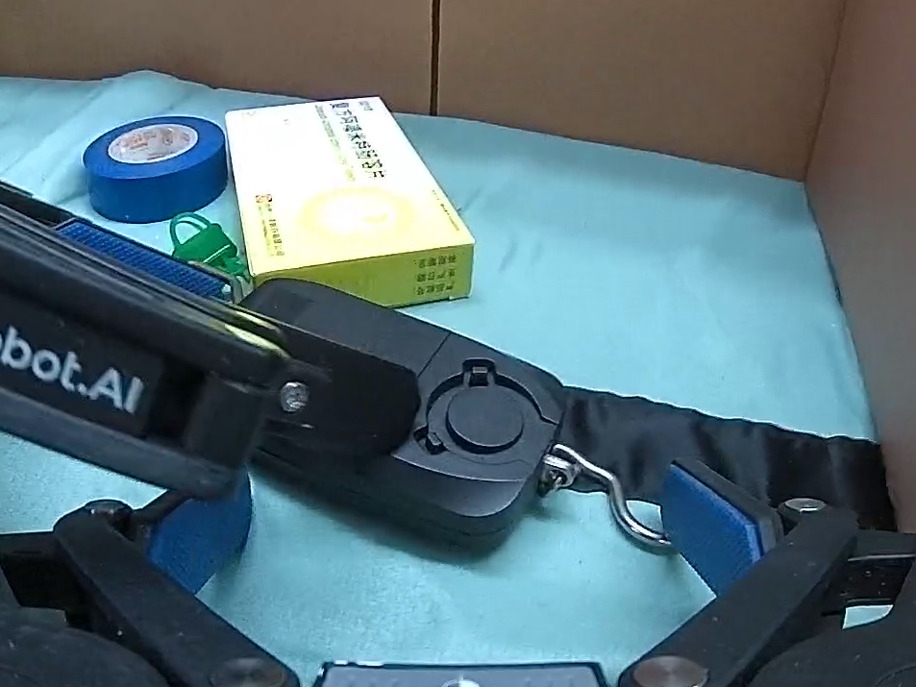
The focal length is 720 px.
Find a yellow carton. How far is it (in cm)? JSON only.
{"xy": [341, 203], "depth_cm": 22.6}
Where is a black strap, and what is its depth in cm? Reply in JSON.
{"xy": [634, 437], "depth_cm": 17.8}
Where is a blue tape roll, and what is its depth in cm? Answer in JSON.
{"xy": [154, 168], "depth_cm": 24.2}
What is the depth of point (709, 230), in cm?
26.3
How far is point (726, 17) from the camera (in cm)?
26.8
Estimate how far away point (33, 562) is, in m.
0.08
